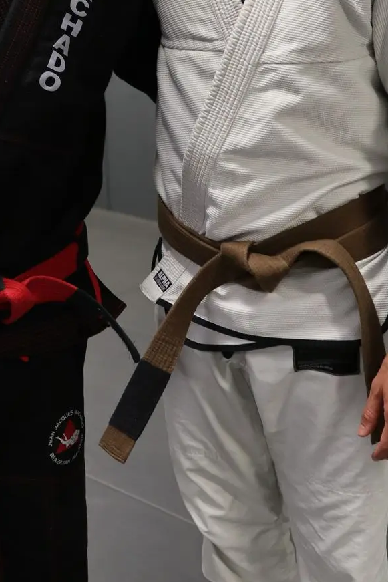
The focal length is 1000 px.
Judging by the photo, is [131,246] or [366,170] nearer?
[366,170]

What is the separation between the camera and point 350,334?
1.43m

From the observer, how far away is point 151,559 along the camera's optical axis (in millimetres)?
2330

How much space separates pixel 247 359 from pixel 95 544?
1.08m

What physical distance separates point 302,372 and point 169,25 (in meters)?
0.53

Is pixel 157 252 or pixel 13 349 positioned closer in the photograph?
pixel 13 349

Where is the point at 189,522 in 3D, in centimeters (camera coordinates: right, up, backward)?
(-1, -55, -248)

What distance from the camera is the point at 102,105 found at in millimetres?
1445

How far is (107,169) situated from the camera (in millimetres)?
5637

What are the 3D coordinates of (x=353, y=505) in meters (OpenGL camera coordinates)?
(0.22, -0.30, -1.47)

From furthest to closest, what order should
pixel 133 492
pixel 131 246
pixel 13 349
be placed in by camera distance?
pixel 131 246 → pixel 133 492 → pixel 13 349

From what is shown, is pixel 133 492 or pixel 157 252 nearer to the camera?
pixel 157 252

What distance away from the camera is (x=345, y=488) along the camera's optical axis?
4.82 feet

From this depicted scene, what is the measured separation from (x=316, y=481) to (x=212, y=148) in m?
0.50

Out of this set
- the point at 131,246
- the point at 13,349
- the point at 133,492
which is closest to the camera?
the point at 13,349

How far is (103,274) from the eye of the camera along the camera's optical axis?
4445 mm

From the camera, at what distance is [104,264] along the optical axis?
4604 mm

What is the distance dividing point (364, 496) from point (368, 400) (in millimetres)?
146

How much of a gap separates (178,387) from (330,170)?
427 millimetres

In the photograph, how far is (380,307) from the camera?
1.46 m

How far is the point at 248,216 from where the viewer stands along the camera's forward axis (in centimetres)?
140

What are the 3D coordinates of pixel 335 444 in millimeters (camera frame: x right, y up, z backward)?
(197, -212, -1461)

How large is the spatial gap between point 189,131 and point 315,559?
0.65 meters
